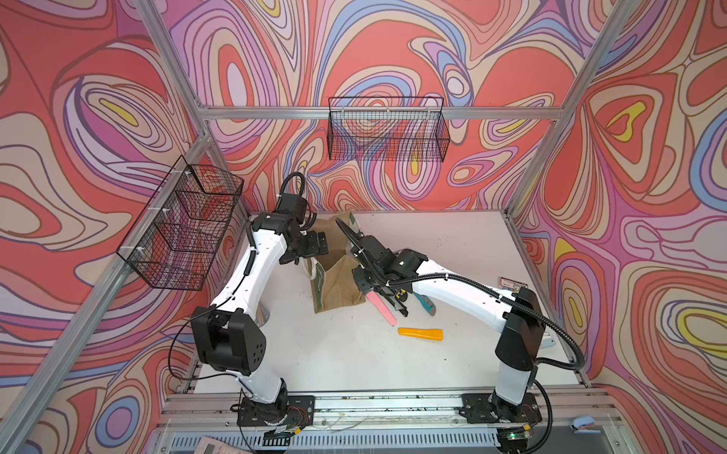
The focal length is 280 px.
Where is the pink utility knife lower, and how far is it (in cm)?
(374, 297), 95.9 cm
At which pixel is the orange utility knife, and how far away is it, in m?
(425, 334), 0.874 m
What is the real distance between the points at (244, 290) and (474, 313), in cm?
40.8
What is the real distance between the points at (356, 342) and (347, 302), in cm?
13.1
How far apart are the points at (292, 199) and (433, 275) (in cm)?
36.7
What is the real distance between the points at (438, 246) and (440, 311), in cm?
28.3
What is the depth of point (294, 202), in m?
0.656
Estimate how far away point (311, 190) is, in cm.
117.9
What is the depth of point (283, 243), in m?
0.564
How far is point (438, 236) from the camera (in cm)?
114.4
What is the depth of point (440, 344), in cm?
86.8
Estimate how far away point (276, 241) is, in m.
0.546
